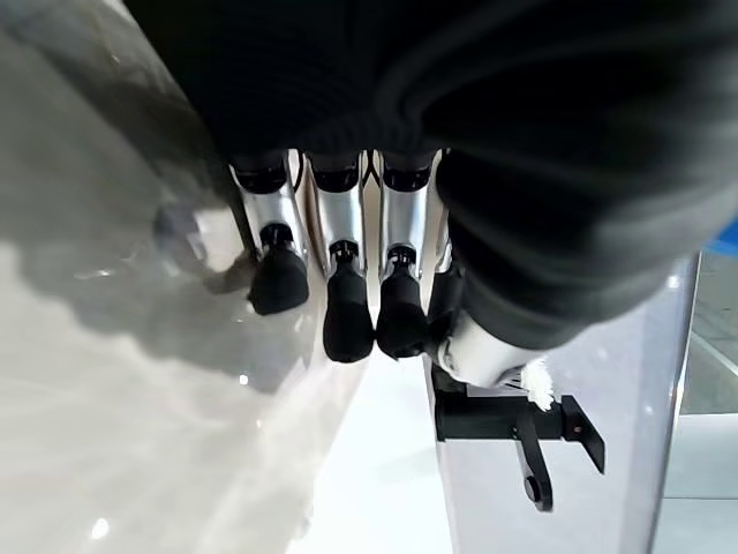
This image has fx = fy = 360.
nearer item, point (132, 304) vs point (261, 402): Point (132, 304).
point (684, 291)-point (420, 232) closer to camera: Point (420, 232).
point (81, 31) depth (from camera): 0.079 m.
